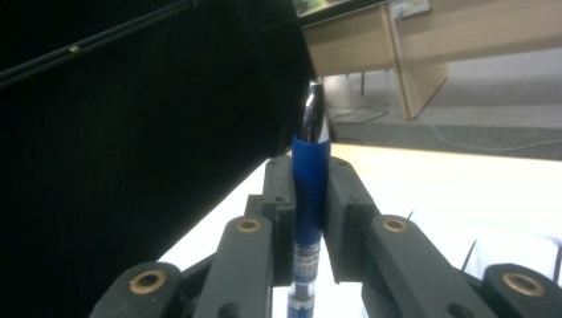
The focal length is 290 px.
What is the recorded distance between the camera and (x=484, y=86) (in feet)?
5.846

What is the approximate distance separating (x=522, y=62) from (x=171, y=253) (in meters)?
2.336

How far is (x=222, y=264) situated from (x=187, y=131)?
45.28 inches

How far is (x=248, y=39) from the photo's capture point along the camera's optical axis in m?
1.246

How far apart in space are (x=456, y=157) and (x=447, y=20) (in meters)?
1.282

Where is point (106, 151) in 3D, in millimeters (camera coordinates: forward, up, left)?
(972, 25, 590)

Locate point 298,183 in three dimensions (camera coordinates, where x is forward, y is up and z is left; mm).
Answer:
(89, -8, -6)

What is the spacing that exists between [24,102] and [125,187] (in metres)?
0.378

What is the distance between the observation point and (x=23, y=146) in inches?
33.15

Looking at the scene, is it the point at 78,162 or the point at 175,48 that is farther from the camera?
the point at 175,48

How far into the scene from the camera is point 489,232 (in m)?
0.187

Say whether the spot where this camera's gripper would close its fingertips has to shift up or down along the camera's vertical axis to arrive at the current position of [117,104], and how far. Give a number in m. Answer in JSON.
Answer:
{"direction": "up", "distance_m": 0.196}

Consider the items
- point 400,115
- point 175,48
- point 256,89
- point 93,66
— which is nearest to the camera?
point 93,66

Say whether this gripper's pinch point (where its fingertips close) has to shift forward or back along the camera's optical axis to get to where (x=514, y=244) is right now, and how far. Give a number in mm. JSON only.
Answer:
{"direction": "forward", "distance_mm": 64}

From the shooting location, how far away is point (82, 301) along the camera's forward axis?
3.173 ft

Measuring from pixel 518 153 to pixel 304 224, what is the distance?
1.560 m

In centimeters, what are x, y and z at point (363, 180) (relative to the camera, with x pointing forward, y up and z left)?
(42.6, -3.2, -12.3)

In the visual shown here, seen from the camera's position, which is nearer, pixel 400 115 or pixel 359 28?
pixel 359 28

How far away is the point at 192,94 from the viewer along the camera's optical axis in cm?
114.5

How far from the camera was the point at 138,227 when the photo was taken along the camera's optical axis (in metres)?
1.056

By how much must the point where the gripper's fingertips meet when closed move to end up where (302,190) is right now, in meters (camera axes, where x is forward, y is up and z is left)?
(-0.024, -0.003, 0.002)

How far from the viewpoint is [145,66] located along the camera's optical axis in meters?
1.033

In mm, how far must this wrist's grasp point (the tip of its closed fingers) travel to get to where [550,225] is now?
293

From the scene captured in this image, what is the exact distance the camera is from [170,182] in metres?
1.114

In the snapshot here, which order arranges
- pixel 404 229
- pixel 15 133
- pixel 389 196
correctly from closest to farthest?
pixel 404 229
pixel 389 196
pixel 15 133

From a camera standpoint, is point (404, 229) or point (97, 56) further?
point (97, 56)

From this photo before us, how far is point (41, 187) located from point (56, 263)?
0.810ft
